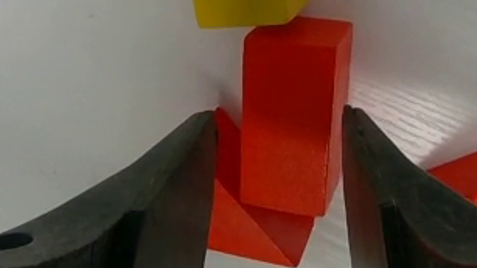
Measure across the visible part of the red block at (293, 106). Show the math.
Real size ≈ 5.2 cm
Edges: (286, 210), (299, 18)
Size in the image = √((299 - 286)² + (210 - 18)²) = 192 px
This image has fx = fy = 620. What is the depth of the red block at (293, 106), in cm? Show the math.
Depth = focal length × real size / size in the image = 620 × 5.2 / 192 = 16.8 cm
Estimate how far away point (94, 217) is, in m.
0.08
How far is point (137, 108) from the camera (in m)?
0.20
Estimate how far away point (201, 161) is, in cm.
12.5
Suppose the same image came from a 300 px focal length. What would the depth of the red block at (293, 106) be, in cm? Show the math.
Depth = focal length × real size / size in the image = 300 × 5.2 / 192 = 8.1 cm
